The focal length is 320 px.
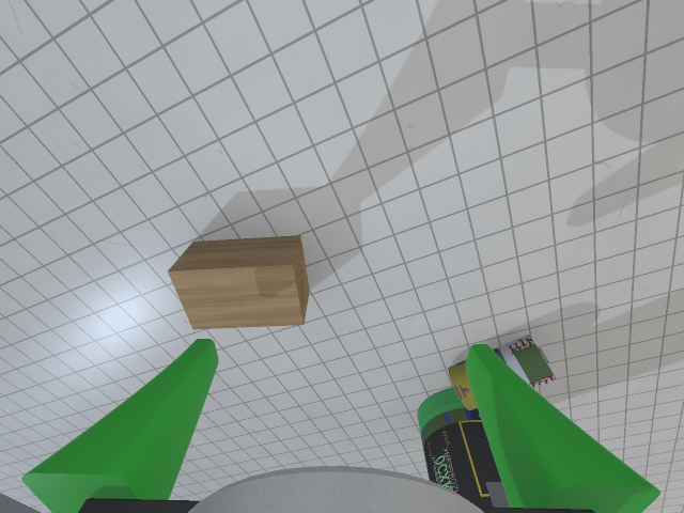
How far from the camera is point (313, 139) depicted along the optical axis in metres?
0.13

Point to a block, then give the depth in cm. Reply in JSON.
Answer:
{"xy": [243, 282], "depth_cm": 13.9}

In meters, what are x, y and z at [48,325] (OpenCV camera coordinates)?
(-0.176, 0.041, 0.192)

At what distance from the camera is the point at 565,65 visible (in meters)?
0.12

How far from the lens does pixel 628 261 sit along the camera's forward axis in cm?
15.9

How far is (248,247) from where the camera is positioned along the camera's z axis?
149 millimetres

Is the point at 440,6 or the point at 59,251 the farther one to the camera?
the point at 59,251

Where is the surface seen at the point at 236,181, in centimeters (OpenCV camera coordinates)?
(-4.7, -3.3, 14.2)

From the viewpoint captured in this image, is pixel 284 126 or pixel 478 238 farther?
pixel 478 238

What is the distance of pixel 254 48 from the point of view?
4.56 inches

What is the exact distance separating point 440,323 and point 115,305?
0.19 meters

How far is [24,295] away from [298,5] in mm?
208

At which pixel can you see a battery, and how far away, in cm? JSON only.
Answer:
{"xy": [517, 359], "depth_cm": 17.2}

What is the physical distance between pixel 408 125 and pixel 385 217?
0.04 meters

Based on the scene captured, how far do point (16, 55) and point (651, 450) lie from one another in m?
0.45

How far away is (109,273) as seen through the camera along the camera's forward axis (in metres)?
0.17

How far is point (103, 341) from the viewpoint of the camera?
198 millimetres

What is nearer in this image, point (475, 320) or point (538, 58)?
point (538, 58)

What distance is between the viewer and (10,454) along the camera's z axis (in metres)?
0.27
